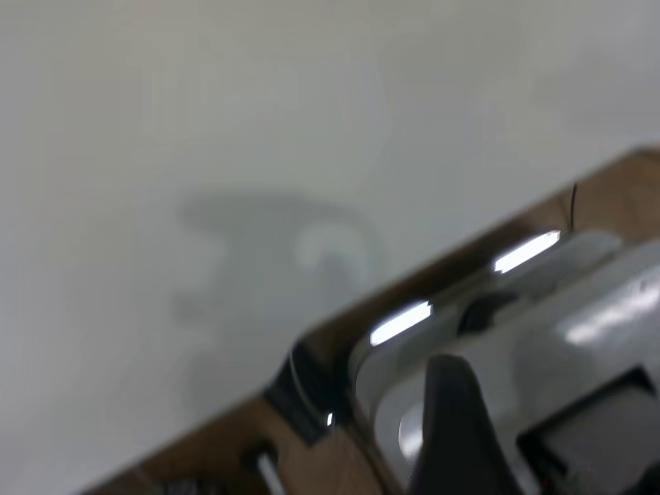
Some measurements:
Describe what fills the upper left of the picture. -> It is a plain, pale grey-white surface with a faint shadow on it.
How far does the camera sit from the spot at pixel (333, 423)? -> 57.8 in
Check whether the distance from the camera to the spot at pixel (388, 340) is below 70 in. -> yes
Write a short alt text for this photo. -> A blurry, tilted view of a pale surface beside a brown area holding grey and black equipment.
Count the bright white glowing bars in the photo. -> Two bars.
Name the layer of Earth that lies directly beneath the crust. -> The mantle.
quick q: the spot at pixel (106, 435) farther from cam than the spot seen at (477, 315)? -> no
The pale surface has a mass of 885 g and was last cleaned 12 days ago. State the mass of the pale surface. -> The pale surface has a mass of 885 g.
